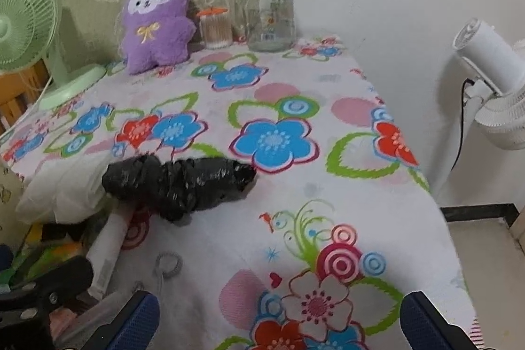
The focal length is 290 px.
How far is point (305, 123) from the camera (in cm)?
27.8
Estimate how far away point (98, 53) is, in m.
0.51
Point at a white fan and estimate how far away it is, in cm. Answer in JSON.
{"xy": [507, 96], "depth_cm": 40.9}
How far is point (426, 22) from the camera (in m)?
0.48
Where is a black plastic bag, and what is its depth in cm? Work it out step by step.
Pixel: (173, 189)
Edge pixels: (177, 219), (179, 159)
Span in the image = √((179 − 177)² + (219 − 159)²) = 60 px
Real span ≈ 4.4 cm
Distance = focal length × real span ÷ span in the image = 290 × 4.4 ÷ 60 = 21.3 cm
